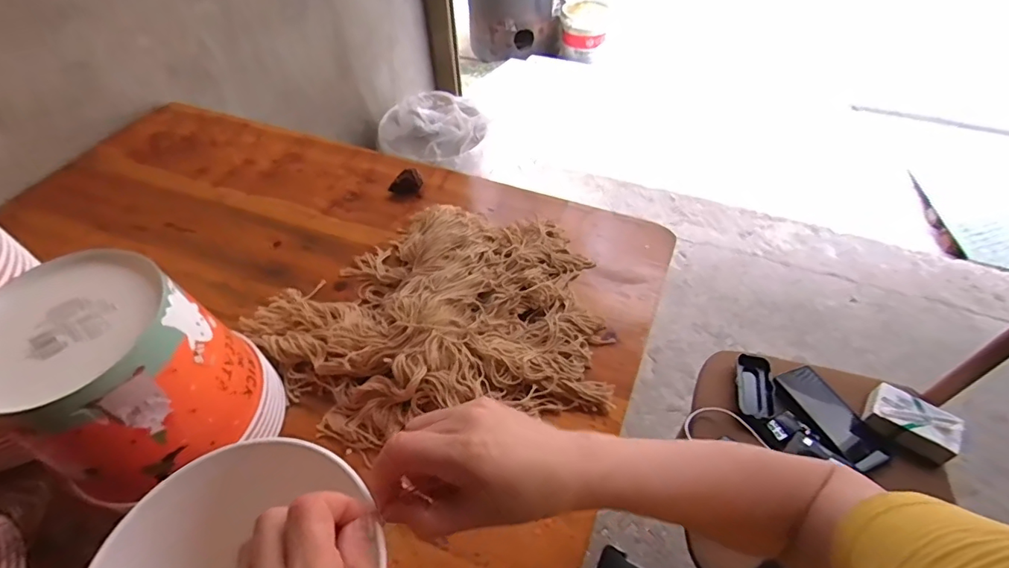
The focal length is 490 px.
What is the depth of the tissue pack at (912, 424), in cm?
72.5
